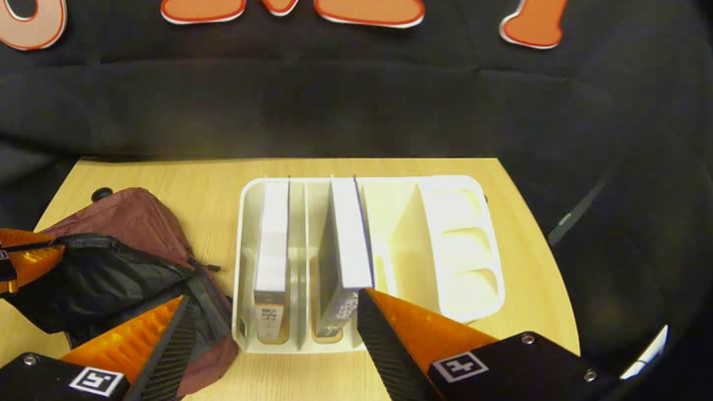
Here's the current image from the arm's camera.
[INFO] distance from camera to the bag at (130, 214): 44.6 cm
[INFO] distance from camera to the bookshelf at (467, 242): 44.4 cm
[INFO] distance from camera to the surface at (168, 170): 64.6 cm
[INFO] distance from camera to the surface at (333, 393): 40.1 cm
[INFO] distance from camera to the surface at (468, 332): 11.3 cm
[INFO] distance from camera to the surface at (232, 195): 63.5 cm
